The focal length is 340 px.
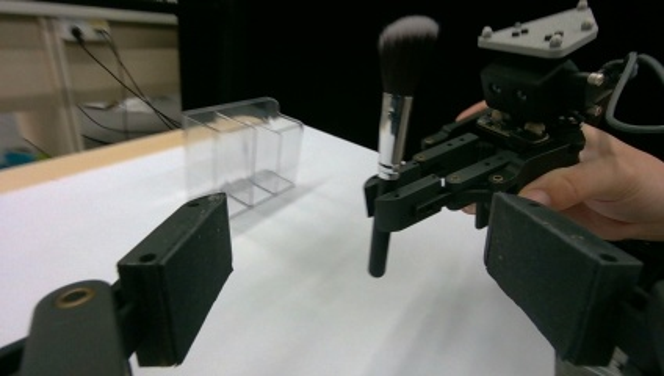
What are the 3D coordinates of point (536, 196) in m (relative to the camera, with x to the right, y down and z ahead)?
(0.113, 0.005, 0.187)

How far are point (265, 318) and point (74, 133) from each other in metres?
1.661

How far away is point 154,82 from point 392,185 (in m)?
1.784

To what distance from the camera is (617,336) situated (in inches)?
2.59

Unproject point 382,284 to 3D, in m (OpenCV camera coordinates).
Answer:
(0.048, 0.092, 0.323)

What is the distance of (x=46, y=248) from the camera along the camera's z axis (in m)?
0.289

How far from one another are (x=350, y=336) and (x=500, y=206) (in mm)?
206

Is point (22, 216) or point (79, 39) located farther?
point (79, 39)

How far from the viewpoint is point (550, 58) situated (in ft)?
0.600

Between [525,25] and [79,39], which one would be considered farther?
[79,39]

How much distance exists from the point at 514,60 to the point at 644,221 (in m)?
0.136

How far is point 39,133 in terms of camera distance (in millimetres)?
1600

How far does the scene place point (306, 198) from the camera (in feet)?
1.436

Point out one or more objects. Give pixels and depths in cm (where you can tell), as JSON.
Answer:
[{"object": "brush", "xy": [396, 118], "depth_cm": 16.9}, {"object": "clear box", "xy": [241, 154]}]

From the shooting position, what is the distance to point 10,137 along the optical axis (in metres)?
1.710

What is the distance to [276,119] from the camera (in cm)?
41.6

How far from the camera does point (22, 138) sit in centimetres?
170.6

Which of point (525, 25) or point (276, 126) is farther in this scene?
point (276, 126)
